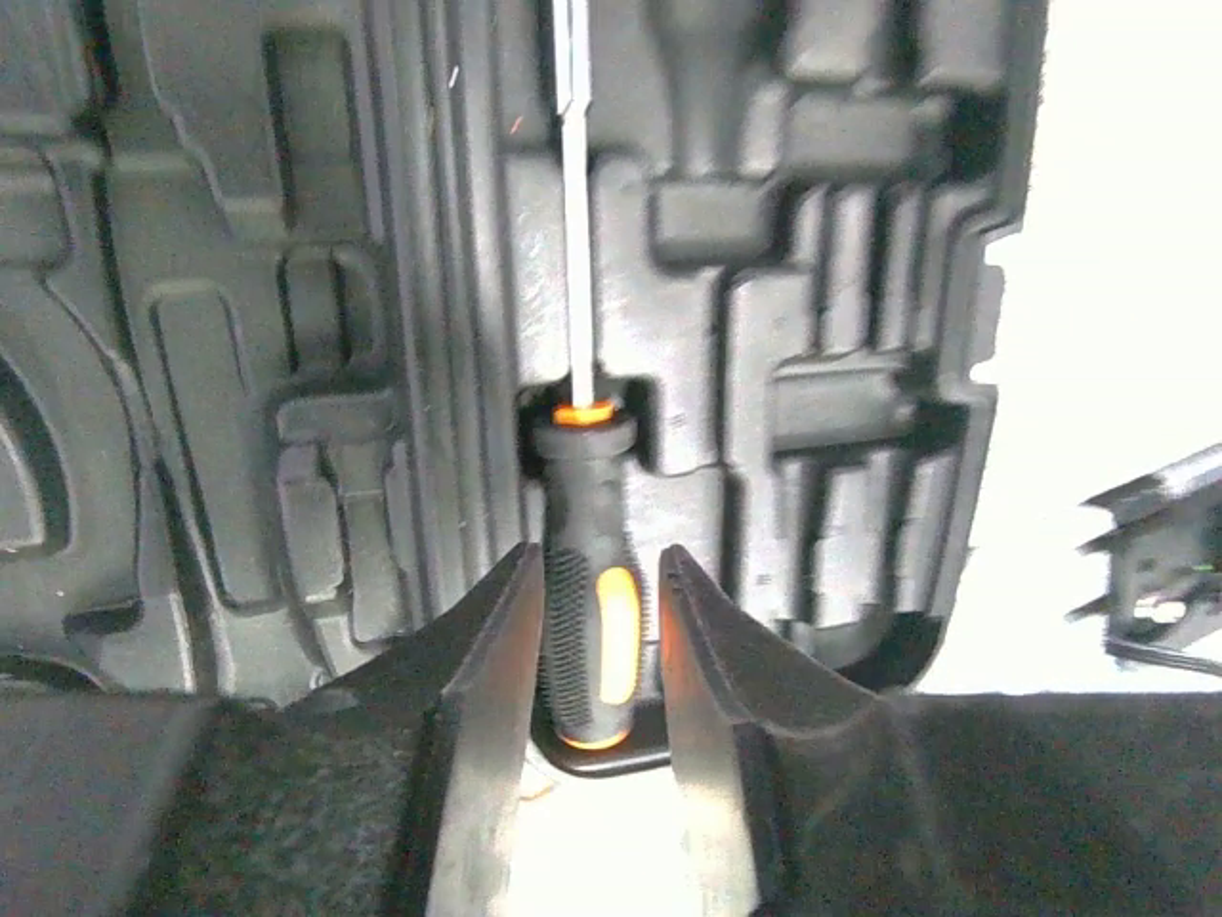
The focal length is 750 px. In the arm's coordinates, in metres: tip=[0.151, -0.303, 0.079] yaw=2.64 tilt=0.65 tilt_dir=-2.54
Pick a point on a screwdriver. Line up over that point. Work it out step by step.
Screwdriver: at (592, 625)
Going straight down, the gripper lands at: (550, 500)
Error right in the image ≈ 0.010 m
Error up in the image ≈ -0.035 m
Image right, in the arm's axes = (cos(yaw), sin(yaw)) = (cos(2.64), sin(2.64)) = (-0.877, 0.481)
Image up, in the arm's axes = (-sin(yaw), cos(yaw)) = (-0.481, -0.877)
Move = error right * image right + error up * image up = 0.010 * (-0.877, 0.481) + (-0.035) * (-0.481, -0.877) = (0.008, 0.036) m
Goal = tip + move = (0.151, -0.303) + (0.008, 0.036) = (0.159, -0.267) m
Length of the move = sqrt(0.008^2 + 0.036^2) = 0.037 m
Lined up already (within 0.02 m)? 0.037 >= 0.02, so no
